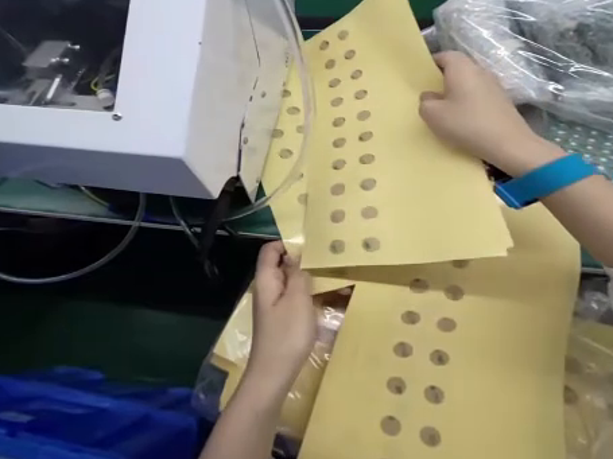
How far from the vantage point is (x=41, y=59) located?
21.1 cm

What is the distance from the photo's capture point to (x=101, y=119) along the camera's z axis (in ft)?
0.612

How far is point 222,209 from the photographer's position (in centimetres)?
35.8

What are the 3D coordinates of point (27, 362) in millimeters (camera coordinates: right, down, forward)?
(-754, 452, 1247)

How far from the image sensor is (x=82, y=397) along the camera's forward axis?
826 millimetres

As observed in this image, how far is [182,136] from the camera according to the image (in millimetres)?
188

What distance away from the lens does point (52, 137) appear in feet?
0.629

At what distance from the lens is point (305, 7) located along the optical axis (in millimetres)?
755

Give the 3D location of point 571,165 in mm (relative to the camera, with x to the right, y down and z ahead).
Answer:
(164, -55, 276)

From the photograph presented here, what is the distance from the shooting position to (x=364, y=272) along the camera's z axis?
39.0cm

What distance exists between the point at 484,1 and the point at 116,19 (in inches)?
11.99

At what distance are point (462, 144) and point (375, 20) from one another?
21.2 cm

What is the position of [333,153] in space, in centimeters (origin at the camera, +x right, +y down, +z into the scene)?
(2.6, -9.5, 39.7)

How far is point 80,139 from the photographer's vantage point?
191 millimetres
